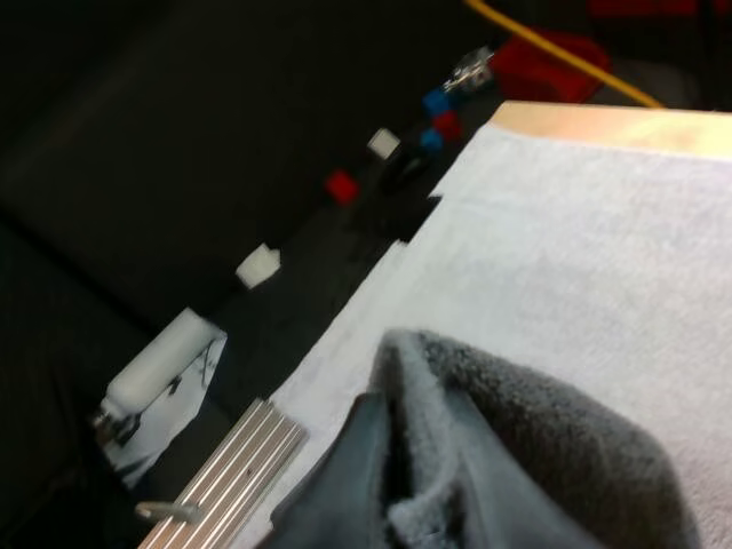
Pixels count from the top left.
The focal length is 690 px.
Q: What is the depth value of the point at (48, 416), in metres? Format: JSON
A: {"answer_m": 1.122}
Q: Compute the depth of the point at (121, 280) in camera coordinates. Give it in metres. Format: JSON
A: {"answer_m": 1.235}
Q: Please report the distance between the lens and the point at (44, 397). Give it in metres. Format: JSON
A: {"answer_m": 1.122}
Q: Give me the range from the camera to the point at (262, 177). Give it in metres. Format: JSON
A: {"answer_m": 1.226}
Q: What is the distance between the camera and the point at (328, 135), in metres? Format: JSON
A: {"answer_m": 1.238}
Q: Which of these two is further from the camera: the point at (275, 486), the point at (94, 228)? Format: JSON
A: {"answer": "point at (94, 228)"}
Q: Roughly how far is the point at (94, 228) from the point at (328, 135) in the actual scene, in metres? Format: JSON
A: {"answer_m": 0.428}
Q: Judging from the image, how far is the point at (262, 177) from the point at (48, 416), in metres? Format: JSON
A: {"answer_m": 0.525}
